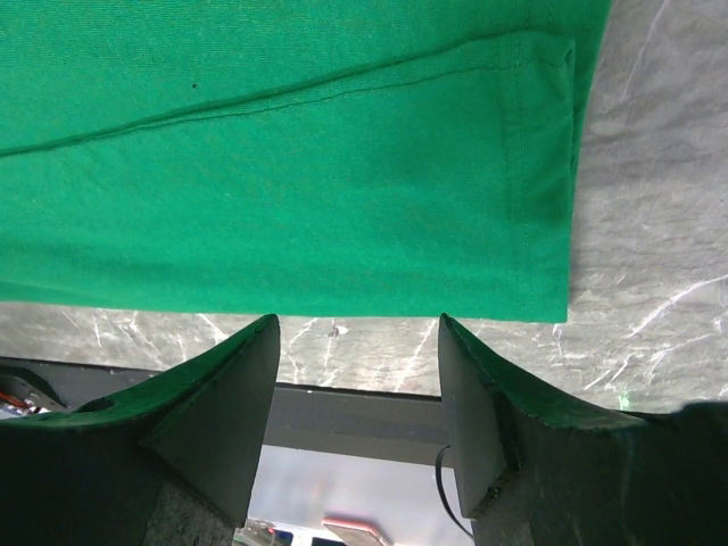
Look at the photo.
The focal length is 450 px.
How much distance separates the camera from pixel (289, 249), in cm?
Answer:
It's about 21.1 cm away.
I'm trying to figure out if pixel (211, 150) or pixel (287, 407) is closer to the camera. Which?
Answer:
Should be pixel (211, 150).
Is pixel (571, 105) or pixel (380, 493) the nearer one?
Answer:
Pixel (571, 105), it seems.
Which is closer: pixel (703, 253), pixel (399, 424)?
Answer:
Pixel (703, 253) is closer.
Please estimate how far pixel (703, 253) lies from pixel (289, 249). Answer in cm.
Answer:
Estimated: 17.2 cm.
